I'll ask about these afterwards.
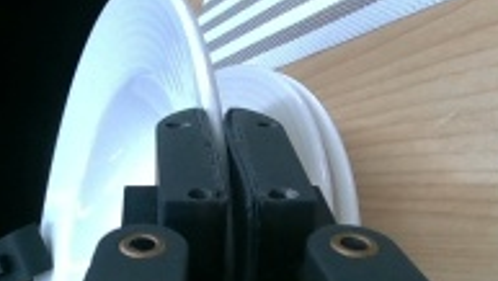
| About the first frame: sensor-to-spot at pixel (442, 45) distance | 0.206 meters |
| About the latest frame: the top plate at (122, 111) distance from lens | 0.226 meters |
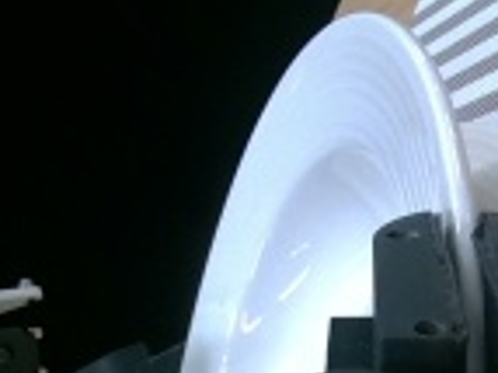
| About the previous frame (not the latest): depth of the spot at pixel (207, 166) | 0.088 meters |
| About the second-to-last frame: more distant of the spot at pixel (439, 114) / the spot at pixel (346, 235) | the spot at pixel (439, 114) |
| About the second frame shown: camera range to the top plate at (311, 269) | 0.241 meters |
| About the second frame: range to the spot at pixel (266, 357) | 0.251 meters |
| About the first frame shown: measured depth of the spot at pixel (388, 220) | 0.195 meters |
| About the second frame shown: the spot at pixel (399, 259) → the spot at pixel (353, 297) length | 0.135 meters |
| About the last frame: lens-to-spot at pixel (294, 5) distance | 1.256 meters |
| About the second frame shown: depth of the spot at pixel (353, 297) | 0.226 meters |
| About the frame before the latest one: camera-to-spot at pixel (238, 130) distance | 0.101 meters |
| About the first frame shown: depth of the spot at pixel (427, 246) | 0.178 meters |
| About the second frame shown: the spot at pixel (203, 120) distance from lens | 1.209 meters |
